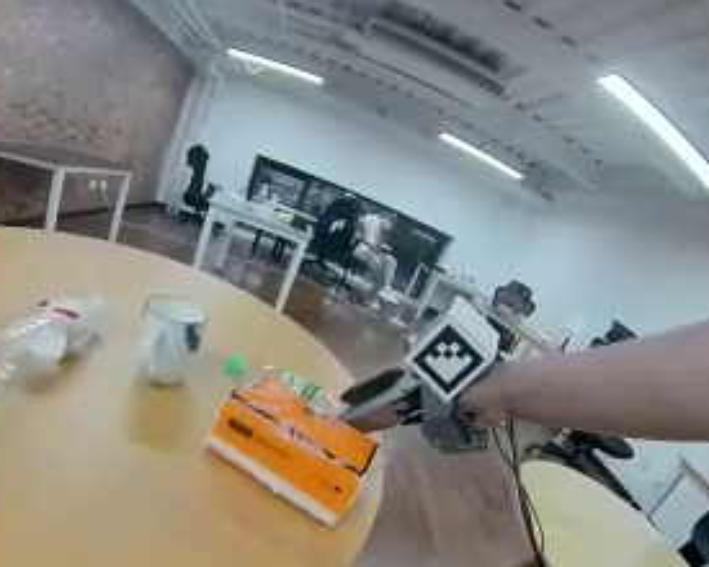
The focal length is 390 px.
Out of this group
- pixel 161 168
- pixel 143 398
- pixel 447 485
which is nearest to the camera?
pixel 143 398

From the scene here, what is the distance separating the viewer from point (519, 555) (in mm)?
1513

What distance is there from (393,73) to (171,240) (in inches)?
129.98

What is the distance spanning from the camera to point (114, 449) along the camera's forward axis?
302 millimetres

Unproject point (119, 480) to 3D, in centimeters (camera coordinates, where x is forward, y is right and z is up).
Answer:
(27.1, -20.5, -16.6)

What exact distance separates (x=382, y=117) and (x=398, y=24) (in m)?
2.22

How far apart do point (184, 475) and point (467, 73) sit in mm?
4170

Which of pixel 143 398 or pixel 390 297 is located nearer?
pixel 143 398

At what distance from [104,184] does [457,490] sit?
4881 mm

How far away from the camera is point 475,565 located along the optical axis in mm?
1330

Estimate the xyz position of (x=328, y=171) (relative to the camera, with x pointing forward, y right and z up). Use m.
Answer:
(5.802, -0.352, 1.648)

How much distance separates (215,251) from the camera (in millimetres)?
4530

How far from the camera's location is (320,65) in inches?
214.96

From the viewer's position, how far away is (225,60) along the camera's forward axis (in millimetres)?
5330

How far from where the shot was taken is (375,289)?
5134 mm

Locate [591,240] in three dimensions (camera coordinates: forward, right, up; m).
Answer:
(4.541, 2.834, 0.601)

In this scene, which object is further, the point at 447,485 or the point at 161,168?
the point at 161,168

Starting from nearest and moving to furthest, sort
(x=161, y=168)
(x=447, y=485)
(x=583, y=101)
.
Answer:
1. (x=447, y=485)
2. (x=583, y=101)
3. (x=161, y=168)

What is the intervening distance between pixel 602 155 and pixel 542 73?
6.401 feet

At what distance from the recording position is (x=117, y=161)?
4.38 m

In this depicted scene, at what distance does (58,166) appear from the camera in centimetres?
217.3

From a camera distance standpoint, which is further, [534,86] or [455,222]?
[455,222]

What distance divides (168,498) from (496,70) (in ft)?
15.10
